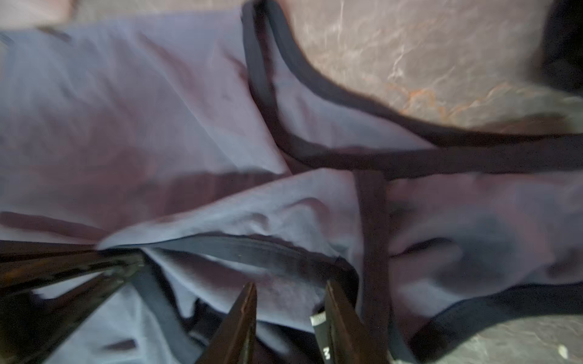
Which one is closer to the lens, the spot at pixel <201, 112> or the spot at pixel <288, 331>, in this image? I'd say the spot at pixel <288, 331>.
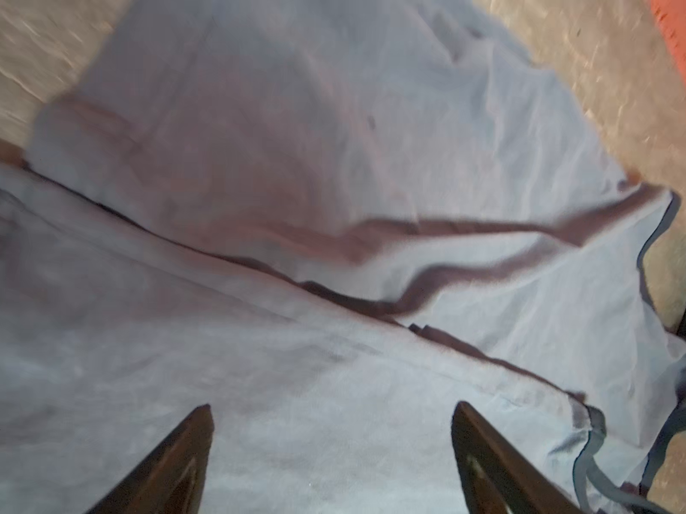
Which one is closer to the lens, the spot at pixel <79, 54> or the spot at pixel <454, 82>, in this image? I'd say the spot at pixel <79, 54>.
